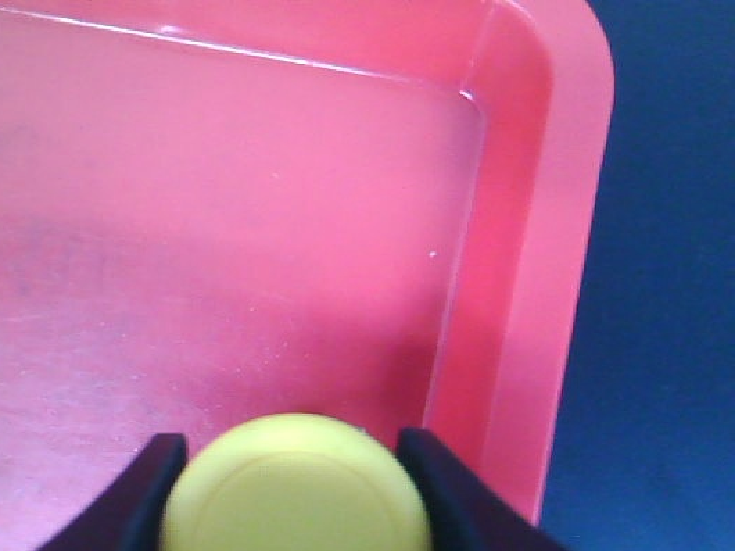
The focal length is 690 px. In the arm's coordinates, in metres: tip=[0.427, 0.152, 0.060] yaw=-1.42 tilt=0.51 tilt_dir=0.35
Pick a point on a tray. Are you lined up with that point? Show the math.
Tray: pixel (142, 218)
Going straight down, the gripper lands at: (290, 482)
Error right in the image ≈ -0.052 m
Error up in the image ≈ 0.068 m
Image right, in the arm's axes = (cos(yaw), sin(yaw)) = (cos(-1.42), sin(-1.42)) = (0.150, -0.989)
Image up, in the arm's axes = (-sin(yaw), cos(yaw)) = (0.989, 0.150)
Move = error right × image right + error up × image up = -0.052 × (0.150, -0.989) + 0.068 × (0.989, 0.150) = (0.059, 0.062) m
Target = tip + move = (0.427, 0.152) + (0.059, 0.062) = (0.486, 0.214) m
Length of the move = √(0.059² + 0.062²) = 0.086 m
Lined up (within 0.02 m)? 0.086 ≥ 0.02, so no
